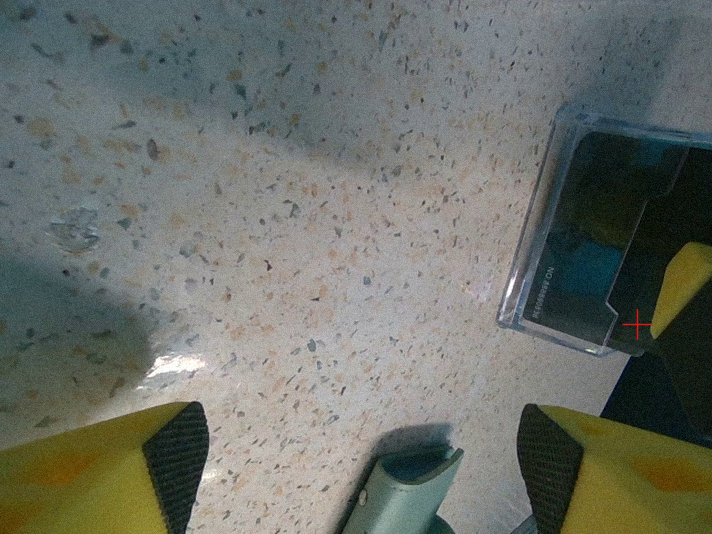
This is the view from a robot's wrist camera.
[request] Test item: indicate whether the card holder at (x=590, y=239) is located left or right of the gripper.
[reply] Right
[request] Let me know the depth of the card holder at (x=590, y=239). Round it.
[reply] 19 centimeters
